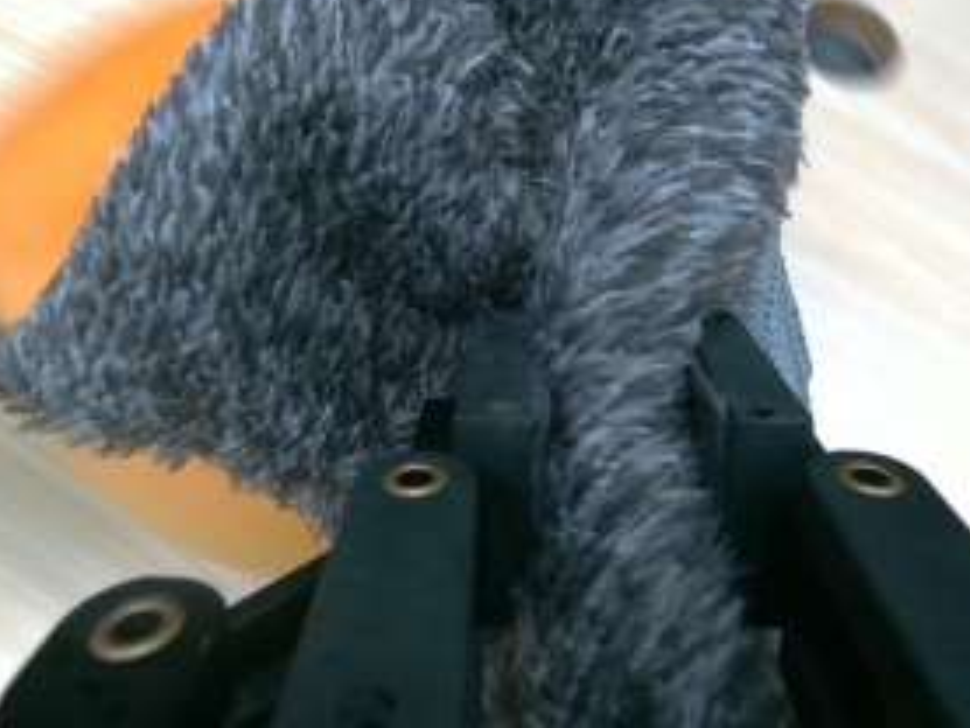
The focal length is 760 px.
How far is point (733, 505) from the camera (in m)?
0.077
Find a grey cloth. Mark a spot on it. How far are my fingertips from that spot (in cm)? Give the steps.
Where the fingertips would meet: at (594, 366), depth: about 11.2 cm
Grey cloth: at (495, 166), depth: about 9.7 cm
Ahead = object depth - fingertip depth = 9.7 - 11.2 = -1.5 cm
Right of the fingertips: about -1.4 cm
Down from the fingertips: about -2.7 cm
Straight-line distance = sqrt(ahead^2 + right^2 + down^2) = sqrt((-1.5)^2 + (-1.4)^2 + (-2.7)^2) = 3.4 cm
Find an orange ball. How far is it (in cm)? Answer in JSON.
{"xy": [19, 187], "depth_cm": 14.7}
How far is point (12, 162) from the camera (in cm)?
14.7
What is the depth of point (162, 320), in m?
0.096
